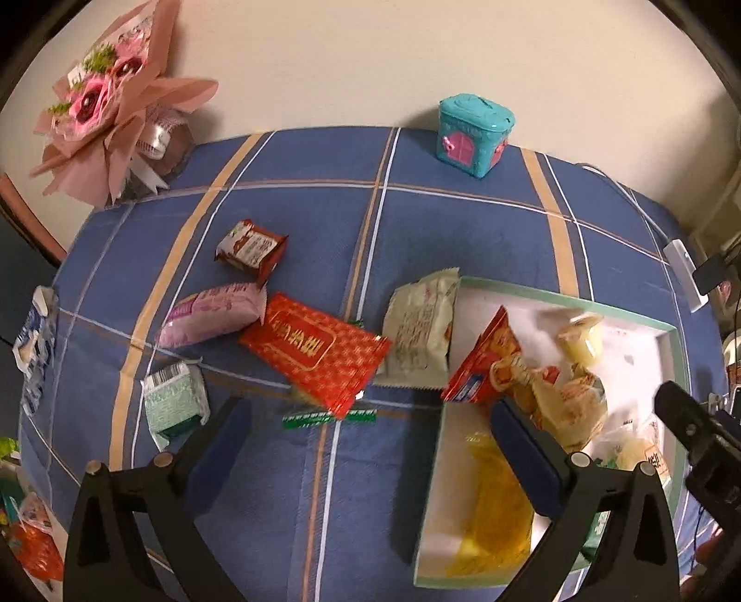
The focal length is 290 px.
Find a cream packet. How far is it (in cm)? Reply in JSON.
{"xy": [419, 334], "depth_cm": 19.0}
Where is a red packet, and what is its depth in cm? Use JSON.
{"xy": [320, 352], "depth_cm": 19.2}
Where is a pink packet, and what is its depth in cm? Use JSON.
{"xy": [211, 315], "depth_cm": 19.9}
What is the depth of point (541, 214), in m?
0.278
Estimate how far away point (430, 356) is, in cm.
17.7
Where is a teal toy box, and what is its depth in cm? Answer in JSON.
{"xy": [475, 134], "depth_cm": 25.5}
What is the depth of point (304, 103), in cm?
34.3
